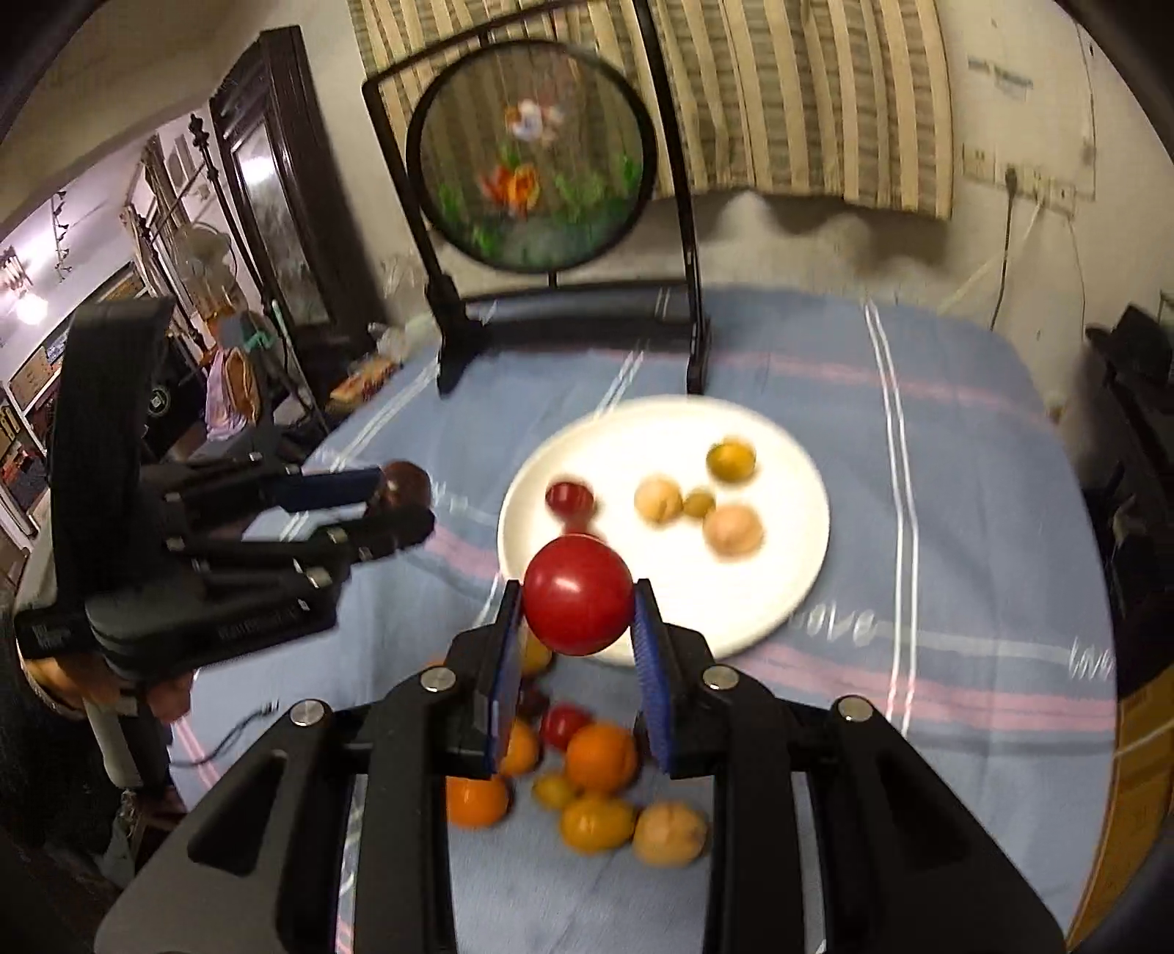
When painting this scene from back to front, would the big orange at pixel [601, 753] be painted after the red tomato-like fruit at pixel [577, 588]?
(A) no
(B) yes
(A) no
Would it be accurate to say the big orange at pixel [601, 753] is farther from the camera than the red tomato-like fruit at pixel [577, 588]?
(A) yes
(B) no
(A) yes
